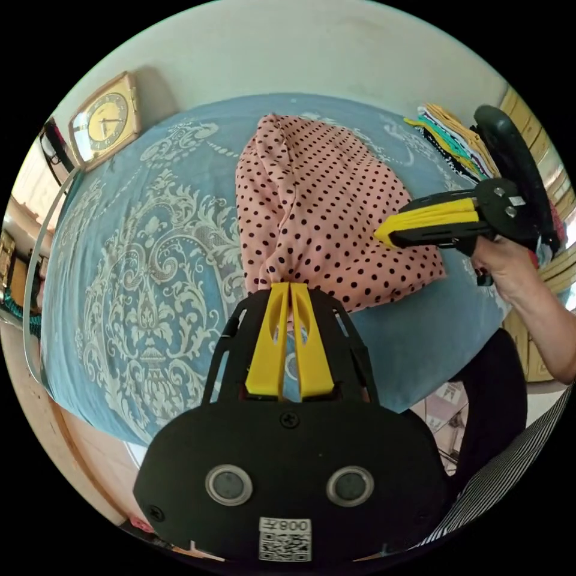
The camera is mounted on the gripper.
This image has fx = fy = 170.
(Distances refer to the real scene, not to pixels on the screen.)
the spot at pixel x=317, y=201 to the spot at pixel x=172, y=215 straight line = 30 centimetres.
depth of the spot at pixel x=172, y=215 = 28 centimetres.
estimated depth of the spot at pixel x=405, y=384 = 21 centimetres.
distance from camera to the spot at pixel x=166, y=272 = 25 centimetres.
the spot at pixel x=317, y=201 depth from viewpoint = 26 centimetres.
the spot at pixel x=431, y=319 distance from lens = 23 centimetres.
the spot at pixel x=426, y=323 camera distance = 23 centimetres.
